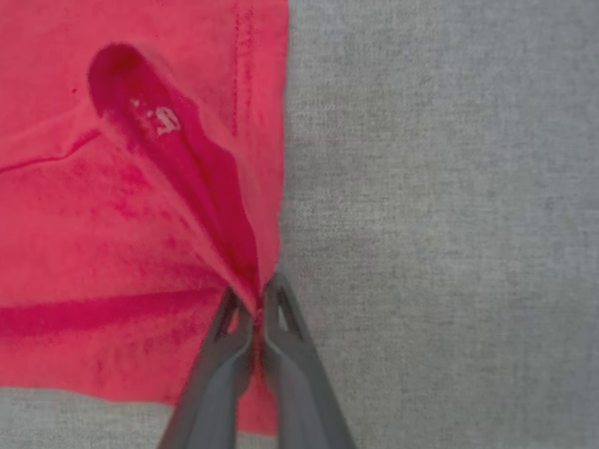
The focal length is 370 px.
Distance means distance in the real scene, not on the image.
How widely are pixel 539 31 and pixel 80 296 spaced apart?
175mm

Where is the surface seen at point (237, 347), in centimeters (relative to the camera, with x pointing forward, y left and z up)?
(7.4, 1.2, -2.5)

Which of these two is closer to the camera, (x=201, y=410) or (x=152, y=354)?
(x=201, y=410)

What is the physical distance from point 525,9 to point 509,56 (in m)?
0.02

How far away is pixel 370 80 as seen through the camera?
0.409 feet

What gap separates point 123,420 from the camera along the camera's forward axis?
113 millimetres

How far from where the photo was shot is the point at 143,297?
110 mm

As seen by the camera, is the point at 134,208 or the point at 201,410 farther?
the point at 134,208

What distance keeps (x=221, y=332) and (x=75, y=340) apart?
2.54 inches

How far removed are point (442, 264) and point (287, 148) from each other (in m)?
0.06

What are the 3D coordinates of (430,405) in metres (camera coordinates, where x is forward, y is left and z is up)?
(0.117, -0.039, -0.055)

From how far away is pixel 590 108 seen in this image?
0.13 metres

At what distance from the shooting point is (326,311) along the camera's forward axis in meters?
0.12

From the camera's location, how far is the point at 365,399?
0.12m

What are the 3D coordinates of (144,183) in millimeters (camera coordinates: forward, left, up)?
(109, 48, 13)

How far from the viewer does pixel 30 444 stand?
0.11 m

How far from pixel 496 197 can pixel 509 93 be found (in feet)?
0.12

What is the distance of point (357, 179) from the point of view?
0.398 ft

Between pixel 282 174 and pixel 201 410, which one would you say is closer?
pixel 201 410

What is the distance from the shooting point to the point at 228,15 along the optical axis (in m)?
0.12

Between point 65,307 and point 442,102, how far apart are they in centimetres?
13.9
